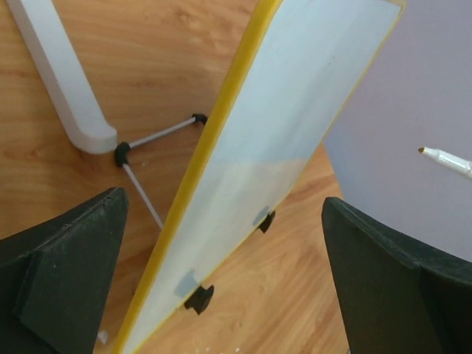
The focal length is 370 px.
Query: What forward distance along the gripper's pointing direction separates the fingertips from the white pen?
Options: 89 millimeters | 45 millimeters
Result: 45 millimeters
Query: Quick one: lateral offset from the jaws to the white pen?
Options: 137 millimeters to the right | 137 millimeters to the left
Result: 137 millimeters to the right
